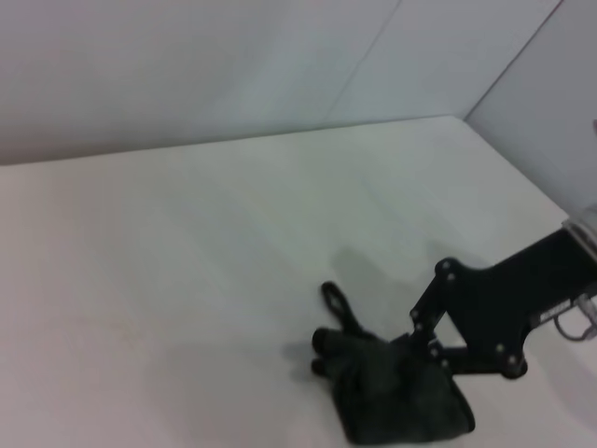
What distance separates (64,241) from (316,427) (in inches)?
7.83

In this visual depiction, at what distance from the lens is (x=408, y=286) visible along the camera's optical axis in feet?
1.693

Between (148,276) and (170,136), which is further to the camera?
(170,136)

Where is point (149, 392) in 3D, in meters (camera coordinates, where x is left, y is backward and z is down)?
(0.080, -0.322, 0.093)

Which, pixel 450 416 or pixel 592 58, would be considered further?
pixel 592 58

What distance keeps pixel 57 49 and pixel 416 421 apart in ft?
1.054

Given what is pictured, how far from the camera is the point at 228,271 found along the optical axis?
1.372 feet

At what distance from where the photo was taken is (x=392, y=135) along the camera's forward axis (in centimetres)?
73.3

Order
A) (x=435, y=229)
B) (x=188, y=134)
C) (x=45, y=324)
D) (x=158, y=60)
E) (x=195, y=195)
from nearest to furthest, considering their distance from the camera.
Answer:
(x=45, y=324) → (x=158, y=60) → (x=195, y=195) → (x=188, y=134) → (x=435, y=229)

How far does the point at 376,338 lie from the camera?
1.458ft

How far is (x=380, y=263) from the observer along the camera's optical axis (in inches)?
20.45

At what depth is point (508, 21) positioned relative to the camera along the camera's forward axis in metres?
0.743

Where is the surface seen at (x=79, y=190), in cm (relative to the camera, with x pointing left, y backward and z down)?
(15.0, -40.3, -2.5)

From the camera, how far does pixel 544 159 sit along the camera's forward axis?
0.861 metres

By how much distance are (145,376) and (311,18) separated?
1.068 feet

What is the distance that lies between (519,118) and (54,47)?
0.716 metres

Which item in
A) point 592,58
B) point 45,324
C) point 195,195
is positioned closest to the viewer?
point 45,324

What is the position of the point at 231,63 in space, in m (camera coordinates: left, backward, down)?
(0.050, -0.471, -0.135)

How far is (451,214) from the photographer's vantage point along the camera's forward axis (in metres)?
0.659

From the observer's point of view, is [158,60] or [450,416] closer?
[450,416]

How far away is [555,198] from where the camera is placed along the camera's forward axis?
86.2cm

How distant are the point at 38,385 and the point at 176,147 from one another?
0.250 meters

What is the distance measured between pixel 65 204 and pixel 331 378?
0.703ft
